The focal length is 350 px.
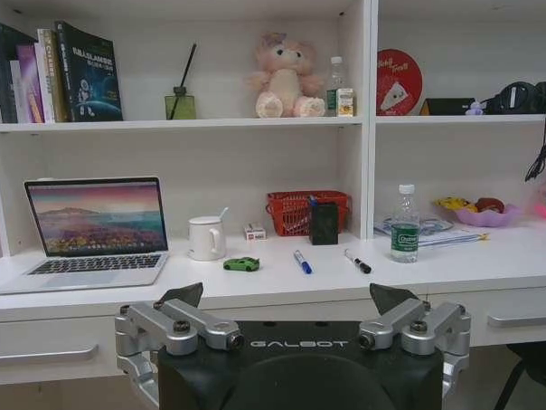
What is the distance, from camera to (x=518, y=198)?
1.302 m

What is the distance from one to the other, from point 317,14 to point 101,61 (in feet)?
2.170

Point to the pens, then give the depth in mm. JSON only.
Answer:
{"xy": [301, 262], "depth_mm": 792}

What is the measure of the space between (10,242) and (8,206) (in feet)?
0.308

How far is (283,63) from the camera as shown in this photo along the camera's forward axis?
104.3 cm

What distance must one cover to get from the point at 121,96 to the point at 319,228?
2.423 ft

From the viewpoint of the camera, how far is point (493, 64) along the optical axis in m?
1.212

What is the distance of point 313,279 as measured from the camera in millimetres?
720

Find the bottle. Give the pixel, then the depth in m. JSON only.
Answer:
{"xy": [405, 226], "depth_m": 0.785}

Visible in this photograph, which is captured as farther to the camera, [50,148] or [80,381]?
[80,381]

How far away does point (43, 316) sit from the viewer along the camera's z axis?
62.1cm

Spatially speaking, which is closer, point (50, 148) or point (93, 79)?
point (93, 79)

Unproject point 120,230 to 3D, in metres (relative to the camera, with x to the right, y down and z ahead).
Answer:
(-0.373, 0.062, 0.858)

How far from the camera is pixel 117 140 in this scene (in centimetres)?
113.0

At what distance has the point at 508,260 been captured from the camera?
0.808 m

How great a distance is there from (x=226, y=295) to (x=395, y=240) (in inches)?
15.88

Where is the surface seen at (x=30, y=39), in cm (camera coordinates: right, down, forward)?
(-69.4, -47.4, 100.2)

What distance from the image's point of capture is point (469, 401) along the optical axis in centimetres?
151.8

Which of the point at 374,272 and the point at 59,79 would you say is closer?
the point at 374,272
